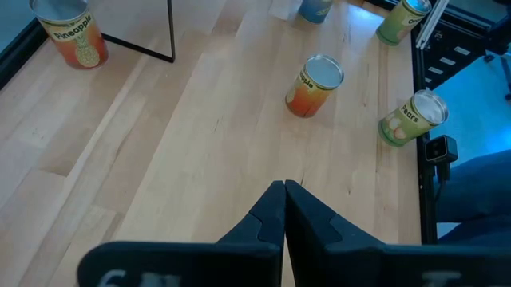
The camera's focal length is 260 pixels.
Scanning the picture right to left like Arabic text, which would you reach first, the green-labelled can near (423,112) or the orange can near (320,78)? the green-labelled can
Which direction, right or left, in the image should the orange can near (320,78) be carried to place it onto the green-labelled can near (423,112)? right
